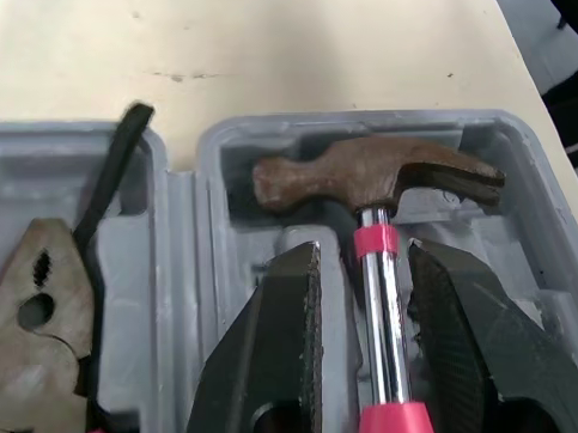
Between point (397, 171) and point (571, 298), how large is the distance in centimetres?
6.8

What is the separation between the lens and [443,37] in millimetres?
211

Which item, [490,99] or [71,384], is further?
[490,99]

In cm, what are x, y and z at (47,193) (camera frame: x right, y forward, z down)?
(-7.4, 14.9, -0.7)

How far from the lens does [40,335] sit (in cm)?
12.1

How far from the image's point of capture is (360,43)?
20.5cm

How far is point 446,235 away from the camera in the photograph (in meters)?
0.147

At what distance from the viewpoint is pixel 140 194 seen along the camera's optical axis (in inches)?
5.75

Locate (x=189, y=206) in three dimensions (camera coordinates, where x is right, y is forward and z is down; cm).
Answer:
(-2.9, 14.0, -0.3)

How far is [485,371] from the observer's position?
0.060 m

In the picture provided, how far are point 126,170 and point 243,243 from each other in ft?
0.140

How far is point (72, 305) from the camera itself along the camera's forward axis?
0.409 feet

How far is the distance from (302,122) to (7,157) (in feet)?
0.290

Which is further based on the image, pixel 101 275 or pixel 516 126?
pixel 516 126

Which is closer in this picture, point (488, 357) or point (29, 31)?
point (488, 357)

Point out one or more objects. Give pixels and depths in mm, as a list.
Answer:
- pliers (35, 328): 122 mm
- hammer (370, 180): 131 mm

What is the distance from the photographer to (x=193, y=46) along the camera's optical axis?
195 mm

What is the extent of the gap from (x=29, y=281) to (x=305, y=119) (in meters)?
0.092
